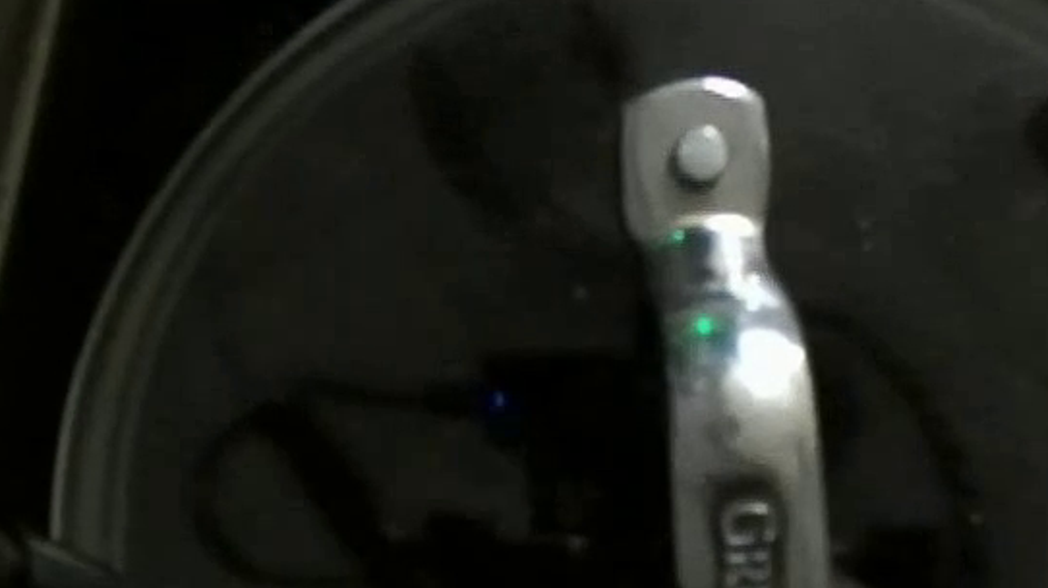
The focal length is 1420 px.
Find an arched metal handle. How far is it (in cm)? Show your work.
Location: (739, 405)
Edge pixels: (669, 500), (825, 481)
Apparent size = √((825 - 669)² + (500 - 481)²) = 157 px
True size ≈ 1.6 cm
Depth = focal length × true size / apparent size = 1420 × 1.6 / 157 = 14.5 cm
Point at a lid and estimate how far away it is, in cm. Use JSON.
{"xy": [422, 235], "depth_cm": 18.8}
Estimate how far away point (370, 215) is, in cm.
18.8
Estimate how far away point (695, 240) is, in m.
0.156
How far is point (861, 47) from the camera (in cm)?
18.3
